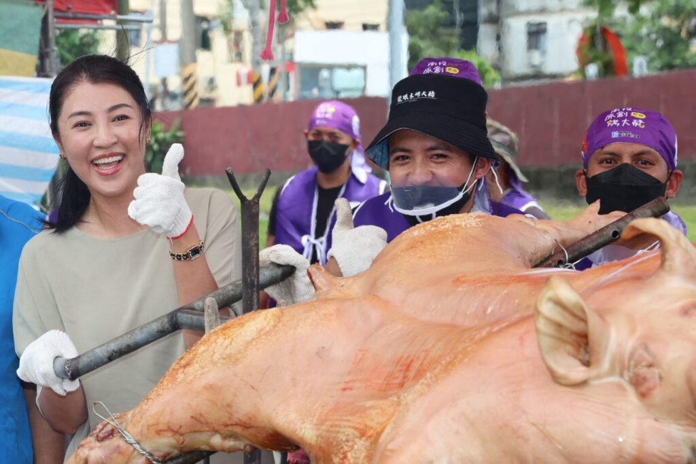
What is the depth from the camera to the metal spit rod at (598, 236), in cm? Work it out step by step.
Edges: (536, 267), (665, 198)
Physical size across the line of sight ~ 30.9 cm
Size in the image = sqrt((665 - 536)**2 + (267 - 198)**2) = 146 px
Focal length ~ 810 px
Distance = focal length * physical size / size in the image = 810 * 30.9 / 146 = 171.4 cm
